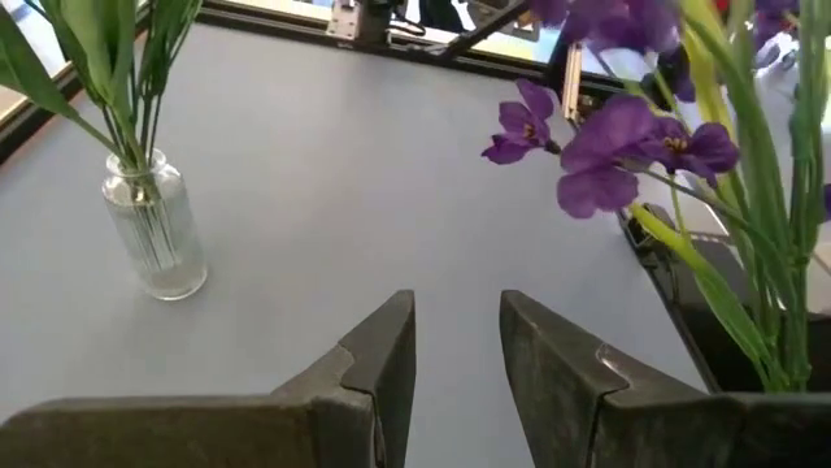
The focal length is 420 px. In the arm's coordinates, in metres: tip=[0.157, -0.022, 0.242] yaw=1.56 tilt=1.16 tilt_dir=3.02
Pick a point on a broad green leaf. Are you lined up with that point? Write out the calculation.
Broad green leaf: pixel (24, 77)
Spot straight below the gripper: below the image
Offset right in the image ≈ -0.203 m
Offset up in the image ≈ 0.142 m
Image right, in the arm's axes = (cos(yaw), sin(yaw)) = (cos(1.56), sin(1.56)) = (0.011, 1.000)
Image up, in the arm's axes = (-sin(yaw), cos(yaw)) = (-1.000, 0.011)
Move = offset right × image right + offset up × image up = -0.203 × (0.011, 1.000) + 0.142 × (-1.000, 0.011) = (-0.144, -0.201) m
New position = tip + move = (0.157, -0.022) + (-0.144, -0.201) = (0.013, -0.223) m
Length of the move = √((-0.144)² + (-0.201)²) = 0.247 m
Lined up (within 0.02 m)? 0.247 ≥ 0.02, so no
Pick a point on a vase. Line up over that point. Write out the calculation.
Vase: pixel (146, 194)
Spot straight below the gripper: below the image
Offset right in the image ≈ -0.175 m
Offset up in the image ≈ 0.166 m
Image right, in the arm's axes = (cos(yaw), sin(yaw)) = (cos(1.56), sin(1.56)) = (0.011, 1.000)
Image up, in the arm's axes = (-sin(yaw), cos(yaw)) = (-1.000, 0.011)
Move = offset right × image right + offset up × image up = -0.175 × (0.011, 1.000) + 0.166 × (-1.000, 0.011) = (-0.168, -0.173) m
New position = tip + move = (0.157, -0.022) + (-0.168, -0.173) = (-0.011, -0.195) m
Length of the move = √((-0.168)² + (-0.173)²) = 0.241 m
Lined up before moving (within 0.02 m)? 0.241 ≥ 0.02, so no
